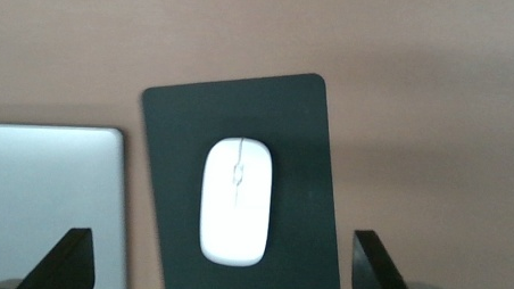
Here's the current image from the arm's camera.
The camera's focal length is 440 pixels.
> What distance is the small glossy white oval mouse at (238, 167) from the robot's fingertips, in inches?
From the end effector fingertips to the small glossy white oval mouse at (238, 167) it is 8.0 inches.
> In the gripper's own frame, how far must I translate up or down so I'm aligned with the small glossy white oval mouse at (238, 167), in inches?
The gripper's vertical error to the small glossy white oval mouse at (238, 167), expressed in its own frame, is 0.9 inches down.
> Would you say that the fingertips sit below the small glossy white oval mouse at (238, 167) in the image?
Yes.
